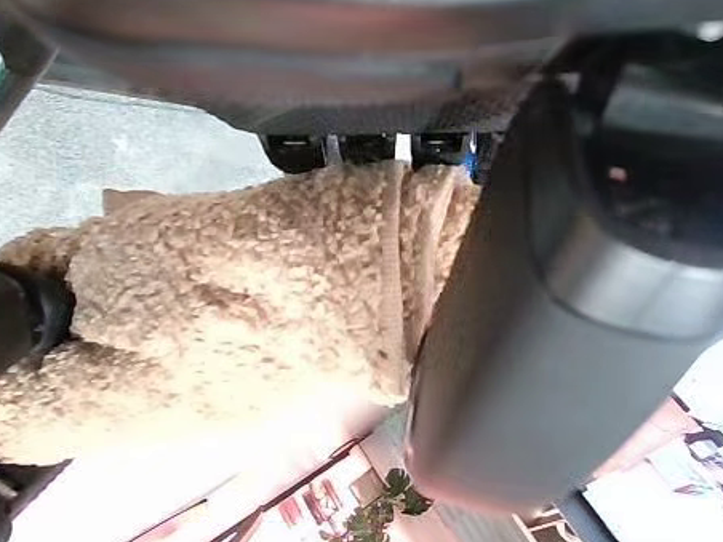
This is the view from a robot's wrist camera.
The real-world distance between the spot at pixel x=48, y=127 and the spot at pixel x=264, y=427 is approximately 77.5 centimeters.
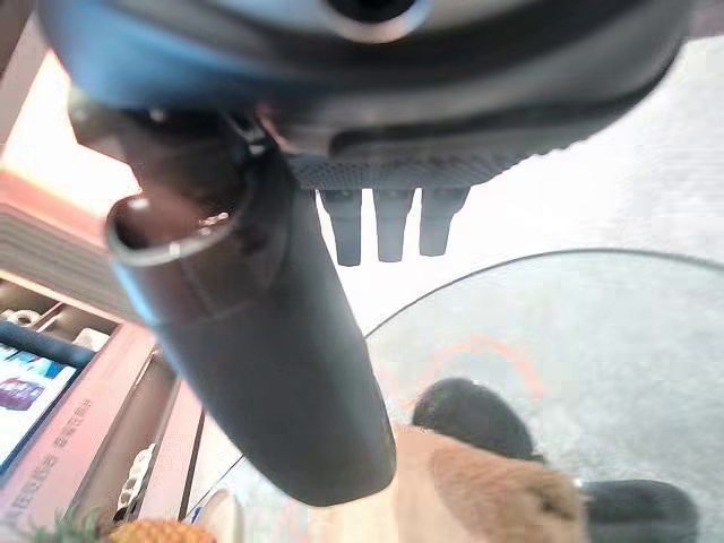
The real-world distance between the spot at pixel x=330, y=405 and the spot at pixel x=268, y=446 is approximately 1.7 centimeters.
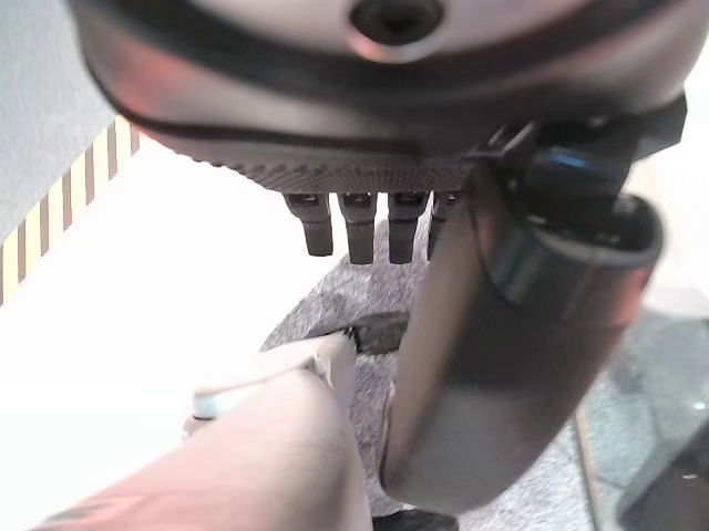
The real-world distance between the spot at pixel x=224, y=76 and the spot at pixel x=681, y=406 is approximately 76.2 centimeters.
